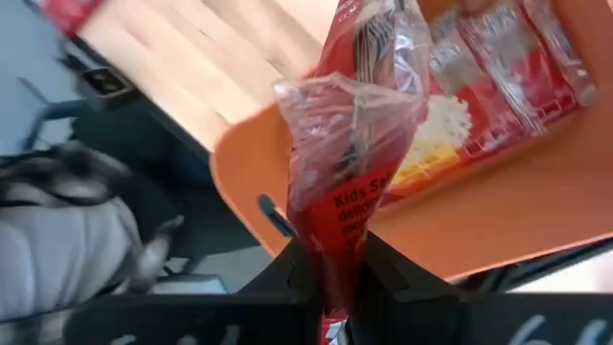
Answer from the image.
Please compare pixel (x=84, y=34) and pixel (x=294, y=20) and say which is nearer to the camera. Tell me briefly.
It's pixel (x=294, y=20).

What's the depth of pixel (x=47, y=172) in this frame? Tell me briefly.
The depth is 64.9 centimeters.

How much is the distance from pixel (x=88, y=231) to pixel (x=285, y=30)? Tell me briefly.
approx 60.8 centimeters

